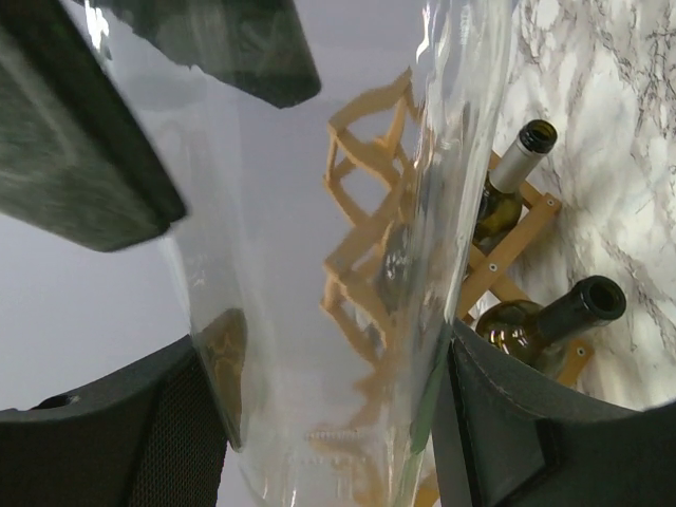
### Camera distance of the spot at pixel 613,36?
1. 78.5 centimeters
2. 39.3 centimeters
2

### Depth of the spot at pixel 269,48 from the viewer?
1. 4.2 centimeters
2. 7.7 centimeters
2

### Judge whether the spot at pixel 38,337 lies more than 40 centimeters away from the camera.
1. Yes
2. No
1

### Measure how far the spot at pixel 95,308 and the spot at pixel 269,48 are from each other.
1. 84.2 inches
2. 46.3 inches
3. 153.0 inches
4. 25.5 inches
4

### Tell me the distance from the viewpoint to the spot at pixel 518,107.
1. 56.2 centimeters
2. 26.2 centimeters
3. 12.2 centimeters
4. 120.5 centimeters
1

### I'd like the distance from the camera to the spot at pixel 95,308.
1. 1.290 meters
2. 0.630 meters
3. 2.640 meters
2

